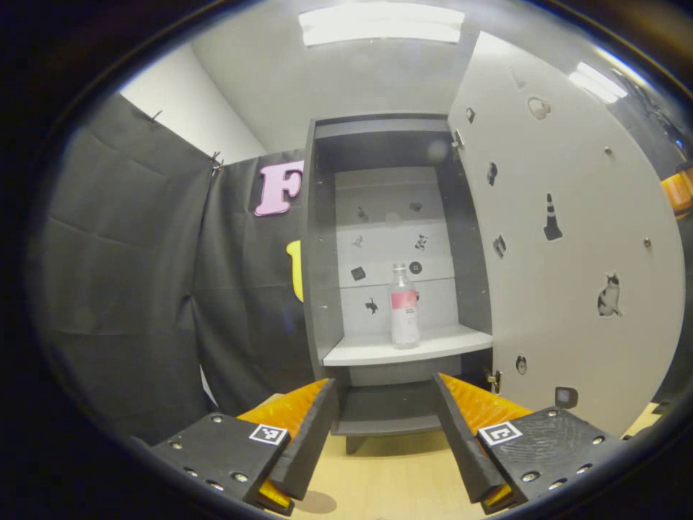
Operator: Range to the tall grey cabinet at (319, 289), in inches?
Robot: Roughly 19.6in.
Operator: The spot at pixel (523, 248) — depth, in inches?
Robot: Roughly 10.3in.
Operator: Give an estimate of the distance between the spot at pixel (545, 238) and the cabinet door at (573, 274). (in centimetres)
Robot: Roughly 7.2cm.
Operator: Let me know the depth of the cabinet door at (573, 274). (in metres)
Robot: Roughly 0.157m.
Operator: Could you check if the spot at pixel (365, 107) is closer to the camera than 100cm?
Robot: No.
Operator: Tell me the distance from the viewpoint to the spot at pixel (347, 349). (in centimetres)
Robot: Roughly 51.6cm.
